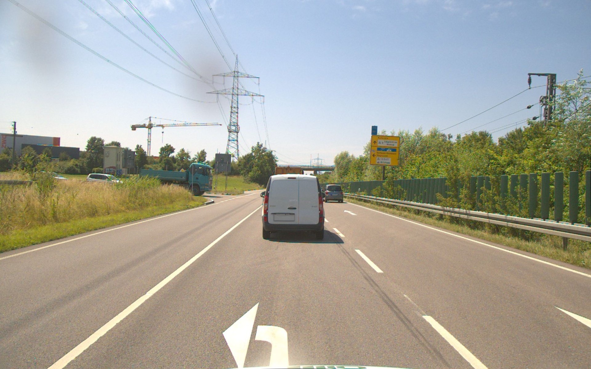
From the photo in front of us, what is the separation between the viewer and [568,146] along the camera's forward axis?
17730 millimetres

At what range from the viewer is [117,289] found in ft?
23.9

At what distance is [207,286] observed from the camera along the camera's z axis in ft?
24.5

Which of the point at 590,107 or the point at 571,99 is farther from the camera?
the point at 571,99

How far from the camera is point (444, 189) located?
22.0 meters

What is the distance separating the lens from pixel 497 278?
8.46 metres

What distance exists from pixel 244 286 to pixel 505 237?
10071mm

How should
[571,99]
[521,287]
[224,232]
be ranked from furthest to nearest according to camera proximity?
[571,99]
[224,232]
[521,287]

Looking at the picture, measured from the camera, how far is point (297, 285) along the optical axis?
764cm

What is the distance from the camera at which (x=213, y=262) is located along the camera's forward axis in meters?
9.76

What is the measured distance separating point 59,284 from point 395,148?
37762 millimetres

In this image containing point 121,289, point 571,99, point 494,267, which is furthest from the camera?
point 571,99

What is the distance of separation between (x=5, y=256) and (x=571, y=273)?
11236 millimetres

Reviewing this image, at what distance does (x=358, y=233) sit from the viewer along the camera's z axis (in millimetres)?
15870

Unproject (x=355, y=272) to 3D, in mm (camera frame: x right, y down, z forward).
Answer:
(977, 1548, 8862)

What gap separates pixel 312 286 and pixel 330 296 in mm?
673

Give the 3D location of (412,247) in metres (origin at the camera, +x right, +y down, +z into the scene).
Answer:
(2.80, 1.58, 12.45)

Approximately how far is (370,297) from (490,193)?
11.0 meters

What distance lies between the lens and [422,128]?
141 feet

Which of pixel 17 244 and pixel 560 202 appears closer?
pixel 17 244

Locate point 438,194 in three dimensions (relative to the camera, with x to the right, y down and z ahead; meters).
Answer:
(5.57, 0.51, 20.09)

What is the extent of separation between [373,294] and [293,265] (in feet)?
8.92

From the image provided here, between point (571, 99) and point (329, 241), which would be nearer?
point (329, 241)
